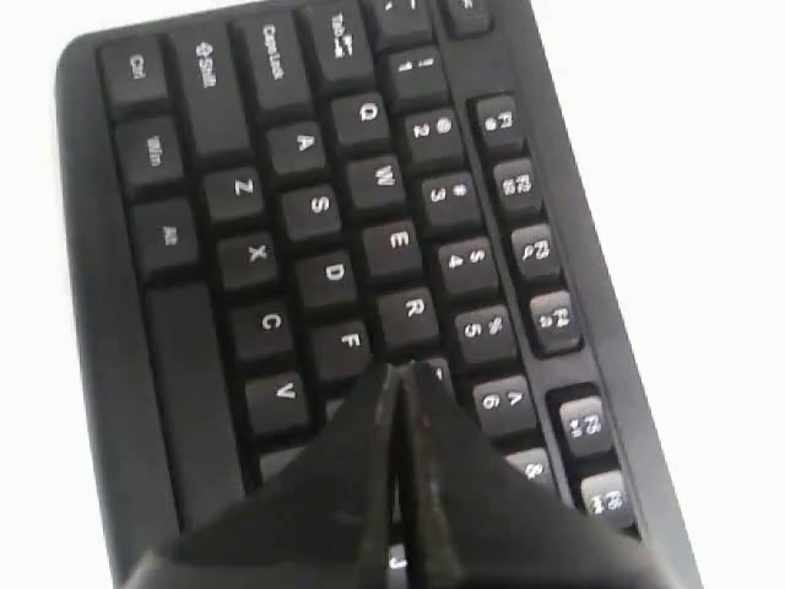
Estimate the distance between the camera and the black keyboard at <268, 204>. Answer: 161 millimeters
